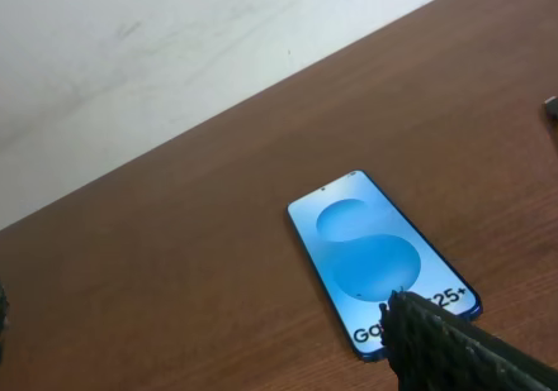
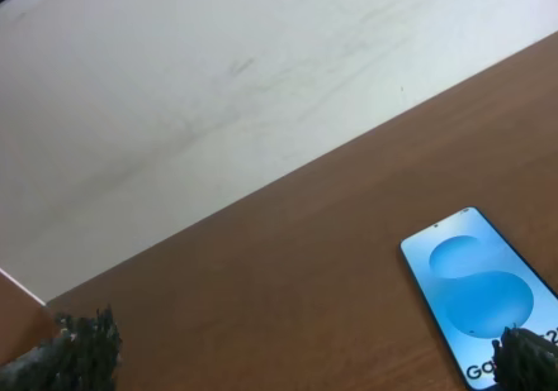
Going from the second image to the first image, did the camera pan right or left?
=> right
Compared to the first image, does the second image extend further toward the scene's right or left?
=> left
